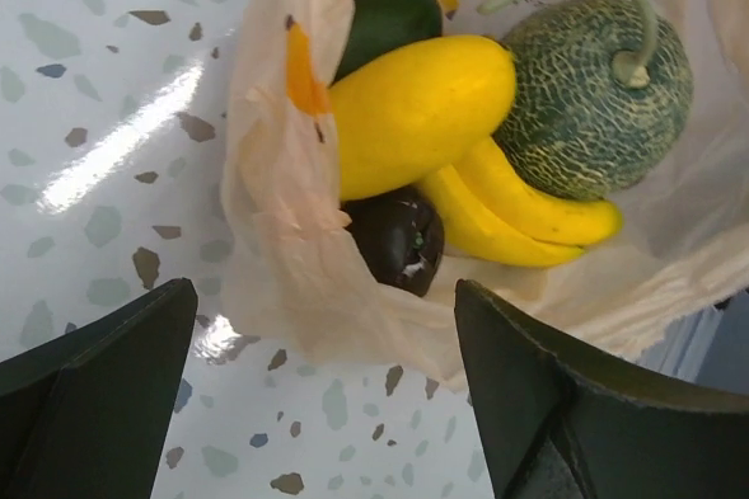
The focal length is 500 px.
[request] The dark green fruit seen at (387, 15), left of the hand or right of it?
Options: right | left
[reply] right
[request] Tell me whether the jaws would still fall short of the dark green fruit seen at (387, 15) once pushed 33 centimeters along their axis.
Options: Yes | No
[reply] No
